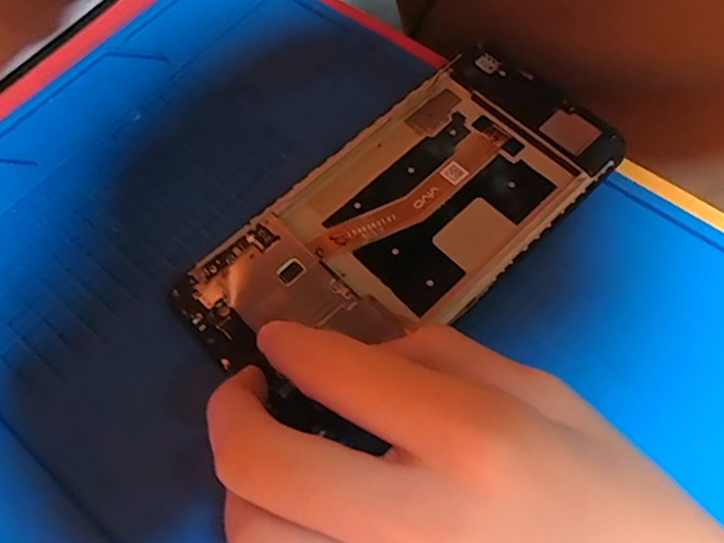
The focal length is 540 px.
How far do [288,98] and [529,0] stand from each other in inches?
5.43

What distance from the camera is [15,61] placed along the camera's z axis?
22.2 centimetres

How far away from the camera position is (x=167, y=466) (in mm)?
153

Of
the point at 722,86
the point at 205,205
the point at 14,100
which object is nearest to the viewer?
the point at 205,205

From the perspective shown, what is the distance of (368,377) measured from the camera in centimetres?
11.6

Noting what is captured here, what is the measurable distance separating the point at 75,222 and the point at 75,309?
33 mm

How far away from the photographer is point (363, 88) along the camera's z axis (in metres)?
0.205

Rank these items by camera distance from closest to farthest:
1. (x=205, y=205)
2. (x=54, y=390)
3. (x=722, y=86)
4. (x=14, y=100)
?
(x=54, y=390)
(x=205, y=205)
(x=14, y=100)
(x=722, y=86)

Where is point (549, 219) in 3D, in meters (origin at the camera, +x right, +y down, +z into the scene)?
(0.061, -0.017, 0.176)

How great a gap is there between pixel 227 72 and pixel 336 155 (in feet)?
0.215

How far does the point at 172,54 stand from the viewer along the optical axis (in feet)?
0.720

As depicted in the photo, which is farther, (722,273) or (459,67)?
(459,67)

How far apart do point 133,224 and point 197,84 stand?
66 mm

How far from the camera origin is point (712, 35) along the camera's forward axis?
0.218 m

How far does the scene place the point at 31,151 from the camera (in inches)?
7.90

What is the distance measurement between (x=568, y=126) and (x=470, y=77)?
0.040 metres

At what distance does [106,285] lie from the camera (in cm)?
17.8

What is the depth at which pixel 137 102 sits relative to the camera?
0.210 meters

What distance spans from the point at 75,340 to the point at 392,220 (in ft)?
0.354

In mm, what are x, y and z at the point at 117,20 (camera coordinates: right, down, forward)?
(-102, -105, 226)

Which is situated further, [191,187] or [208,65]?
[208,65]

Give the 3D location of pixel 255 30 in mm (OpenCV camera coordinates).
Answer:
(-44, -100, 225)
